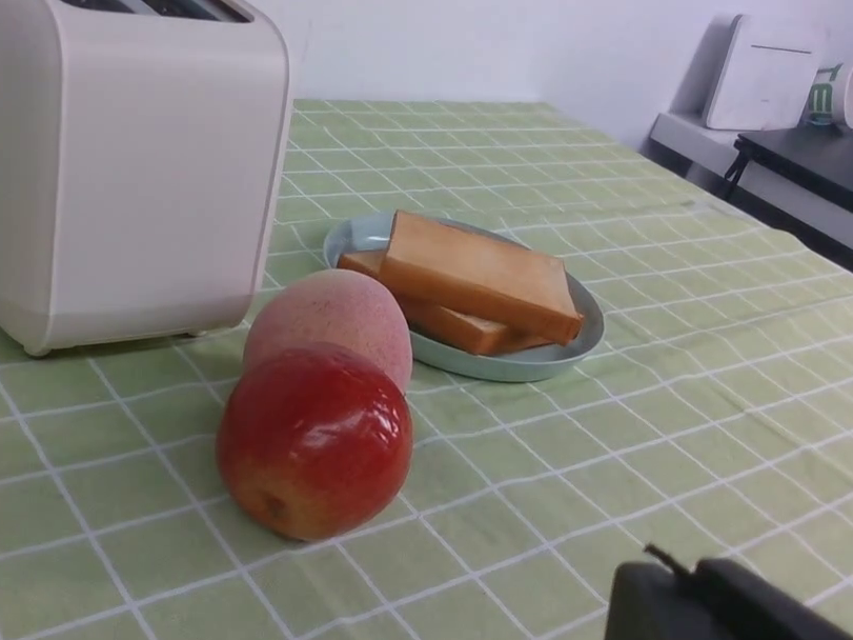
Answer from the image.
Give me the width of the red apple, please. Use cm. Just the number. 7.5
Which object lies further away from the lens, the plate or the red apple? plate
